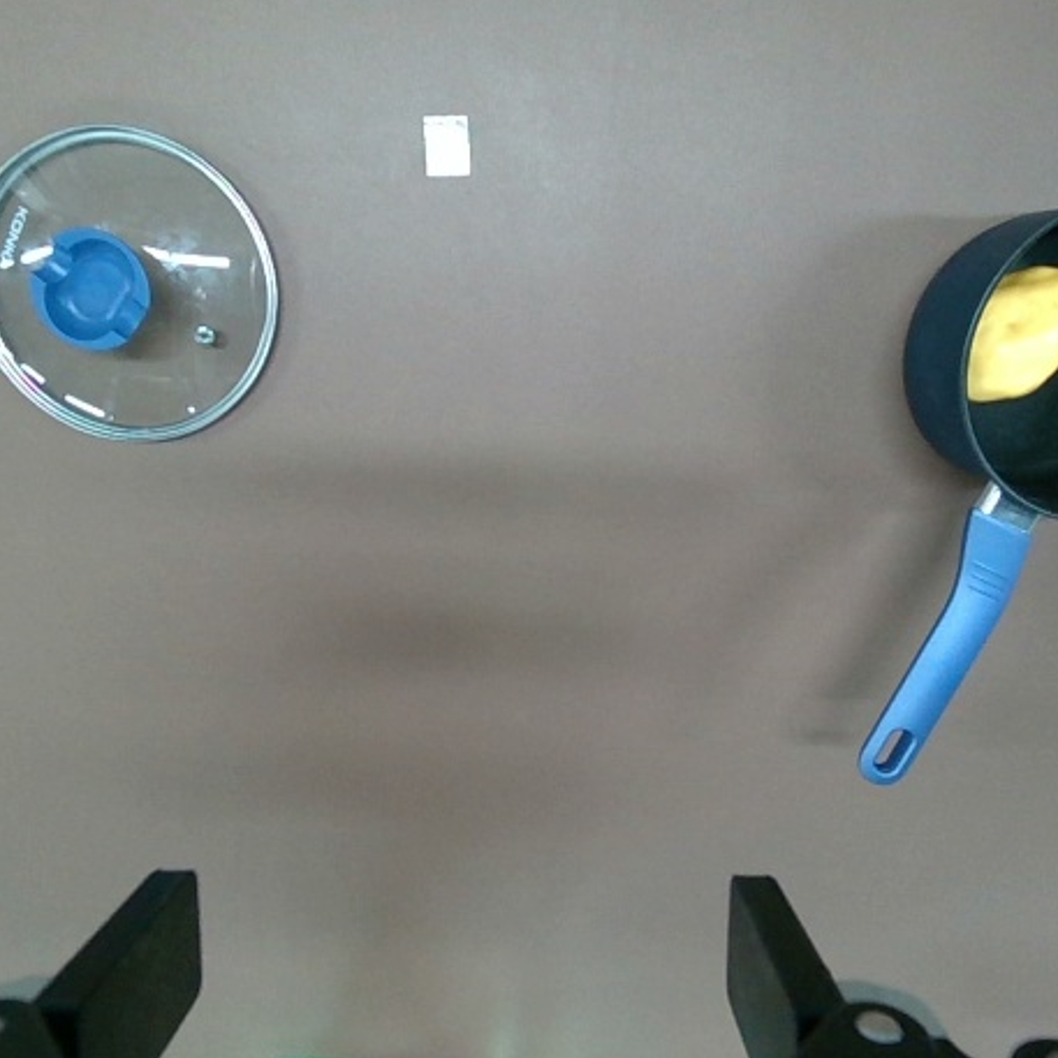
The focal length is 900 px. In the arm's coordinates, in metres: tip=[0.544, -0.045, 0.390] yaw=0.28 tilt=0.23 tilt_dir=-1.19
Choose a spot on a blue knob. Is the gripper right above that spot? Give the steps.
Blue knob: pixel (89, 288)
Going straight down, the gripper lands at: (492, 450)
Gap right in the picture ≈ -0.207 m
Gap up in the picture ≈ 0.099 m
Picture right, in the arm's axes = (cos(yaw), sin(yaw)) = (cos(0.28), sin(0.28)) = (0.961, 0.276)
Picture up, in the arm's axes = (-sin(yaw), cos(yaw)) = (-0.276, 0.961)
Move = gap right * picture right + gap up * picture up = -0.207 * (0.961, 0.276) + 0.099 * (-0.276, 0.961) = (-0.226, 0.038) m
Target = tip + move = (0.544, -0.045) + (-0.226, 0.038) = (0.318, -0.007) m
Distance to move = sqrt((-0.226)^2 + 0.038^2) = 0.229 m
Lined up (within 0.02 m)? 0.229 >= 0.02, so no
